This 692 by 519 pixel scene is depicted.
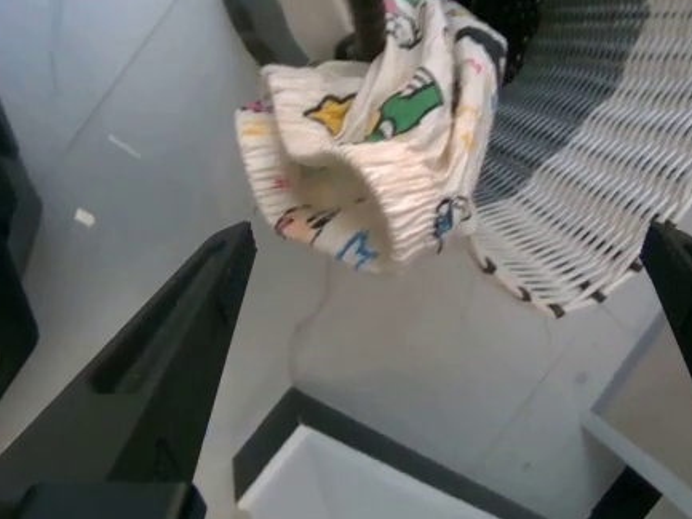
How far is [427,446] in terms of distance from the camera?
39.59 inches

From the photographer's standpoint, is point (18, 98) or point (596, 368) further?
point (596, 368)

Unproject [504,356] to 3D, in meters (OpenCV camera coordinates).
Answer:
(0.313, 0.192, 0.989)

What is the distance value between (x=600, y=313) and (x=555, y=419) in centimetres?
25.4

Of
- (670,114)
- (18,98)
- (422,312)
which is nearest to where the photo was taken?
(670,114)

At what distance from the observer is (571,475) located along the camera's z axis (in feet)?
3.77

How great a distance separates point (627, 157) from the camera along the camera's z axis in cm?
42.7

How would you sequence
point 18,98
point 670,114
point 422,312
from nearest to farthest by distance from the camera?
point 670,114, point 18,98, point 422,312

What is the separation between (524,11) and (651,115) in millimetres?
246

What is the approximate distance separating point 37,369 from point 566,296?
0.68 meters

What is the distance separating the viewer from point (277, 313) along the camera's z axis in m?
0.83

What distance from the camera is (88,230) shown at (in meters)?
0.67

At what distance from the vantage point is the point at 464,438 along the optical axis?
1026 mm

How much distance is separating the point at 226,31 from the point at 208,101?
87mm

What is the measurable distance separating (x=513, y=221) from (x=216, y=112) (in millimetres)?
396

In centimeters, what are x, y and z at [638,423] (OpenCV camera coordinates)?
(61.3, 34.6, 101.6)

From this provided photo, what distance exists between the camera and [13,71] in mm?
583

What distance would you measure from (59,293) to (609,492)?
1248 millimetres

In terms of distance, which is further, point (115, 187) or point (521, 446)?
point (521, 446)

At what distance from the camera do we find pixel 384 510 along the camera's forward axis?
805 millimetres

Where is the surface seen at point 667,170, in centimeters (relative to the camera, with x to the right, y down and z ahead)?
(25.9, -7.2, 38.4)

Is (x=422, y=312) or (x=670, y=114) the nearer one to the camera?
(x=670, y=114)

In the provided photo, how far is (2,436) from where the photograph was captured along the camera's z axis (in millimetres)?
739
